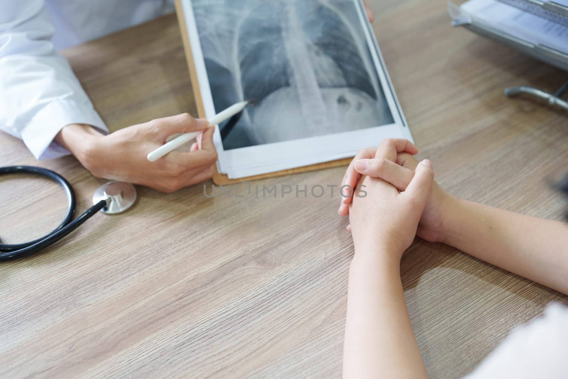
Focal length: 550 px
- Estimate the stethoscope chest piece at column 116, row 196's real width, not how big it looks in the image.
- Looks like 46 mm.
- Next, the distance between the white pen at column 194, row 134 and the stethoscope chest piece at column 116, row 196.
- Close to 106 mm.
